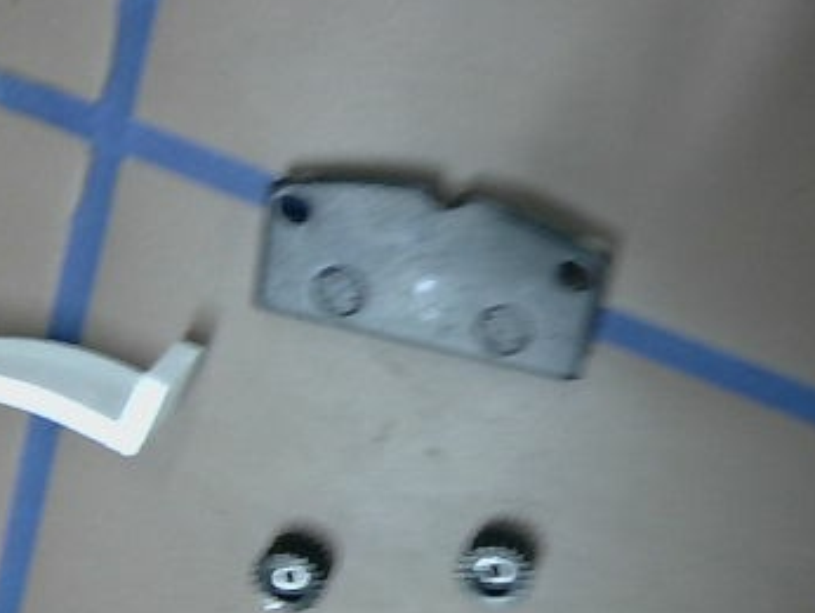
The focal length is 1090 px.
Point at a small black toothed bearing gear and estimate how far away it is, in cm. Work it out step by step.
Pixel: (290, 571)
Edges: (293, 531), (293, 609)
Size in the image = 609 - 531 = 78 px
True size ≈ 2.6 cm
Depth = focal length × true size / size in the image = 1090 × 2.6 / 78 = 36.3 cm
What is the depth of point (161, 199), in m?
0.32
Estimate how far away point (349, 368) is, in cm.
33.1
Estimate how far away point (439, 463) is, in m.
0.34
